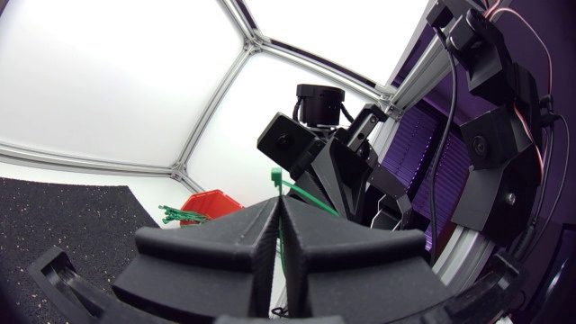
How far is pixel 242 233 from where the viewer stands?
53mm

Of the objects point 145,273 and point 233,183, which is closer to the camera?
point 145,273

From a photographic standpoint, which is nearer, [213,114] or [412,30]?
[412,30]

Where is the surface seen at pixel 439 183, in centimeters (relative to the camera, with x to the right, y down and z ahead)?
(207.6, 47.1, 202.3)

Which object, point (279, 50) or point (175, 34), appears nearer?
point (175, 34)

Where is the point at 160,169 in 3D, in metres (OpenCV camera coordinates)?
(-0.526, 0.101, 0.792)

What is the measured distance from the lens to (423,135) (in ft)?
7.401

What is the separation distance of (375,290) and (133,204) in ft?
2.170

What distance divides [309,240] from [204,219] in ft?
2.174

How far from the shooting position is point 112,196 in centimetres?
43.8

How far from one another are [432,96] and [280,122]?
2701 mm

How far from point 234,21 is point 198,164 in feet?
2.236

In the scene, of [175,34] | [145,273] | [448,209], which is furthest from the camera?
[448,209]

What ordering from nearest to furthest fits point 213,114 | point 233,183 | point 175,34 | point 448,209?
point 175,34
point 233,183
point 213,114
point 448,209

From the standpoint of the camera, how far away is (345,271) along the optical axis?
0.039m

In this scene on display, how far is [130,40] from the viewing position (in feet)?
1.412

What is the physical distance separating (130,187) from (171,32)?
553 millimetres

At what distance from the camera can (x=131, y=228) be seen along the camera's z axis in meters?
0.395

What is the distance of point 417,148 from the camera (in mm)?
2263

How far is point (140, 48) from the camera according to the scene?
48.0 centimetres

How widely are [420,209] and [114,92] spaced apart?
2.941 m

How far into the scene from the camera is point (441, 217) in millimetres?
1923

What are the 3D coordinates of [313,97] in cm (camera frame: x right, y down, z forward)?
(4.4, -6.4, 25.6)
